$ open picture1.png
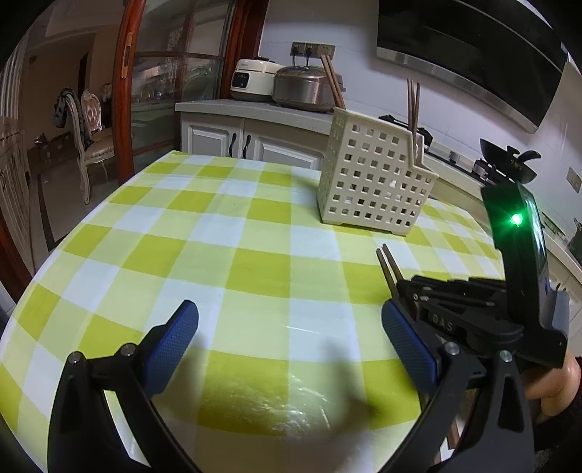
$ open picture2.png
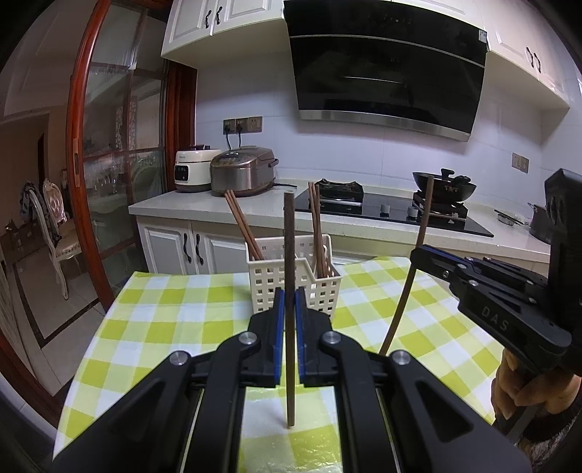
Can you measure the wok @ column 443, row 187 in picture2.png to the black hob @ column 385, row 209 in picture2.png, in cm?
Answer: roughly 28.0 cm
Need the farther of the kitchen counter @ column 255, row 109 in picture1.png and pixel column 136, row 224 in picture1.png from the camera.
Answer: the kitchen counter @ column 255, row 109 in picture1.png
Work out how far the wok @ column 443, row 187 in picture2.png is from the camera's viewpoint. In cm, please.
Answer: roughly 69.1 cm
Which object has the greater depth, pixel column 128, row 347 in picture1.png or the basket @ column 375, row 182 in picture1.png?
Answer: the basket @ column 375, row 182 in picture1.png
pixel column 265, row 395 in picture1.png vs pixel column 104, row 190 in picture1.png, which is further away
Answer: pixel column 104, row 190 in picture1.png
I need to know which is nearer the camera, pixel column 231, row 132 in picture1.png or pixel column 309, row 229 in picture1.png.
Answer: pixel column 309, row 229 in picture1.png
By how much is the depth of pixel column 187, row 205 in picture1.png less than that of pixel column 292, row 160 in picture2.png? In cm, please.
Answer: 92.0 cm
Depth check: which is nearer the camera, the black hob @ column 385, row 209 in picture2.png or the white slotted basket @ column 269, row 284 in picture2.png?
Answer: the white slotted basket
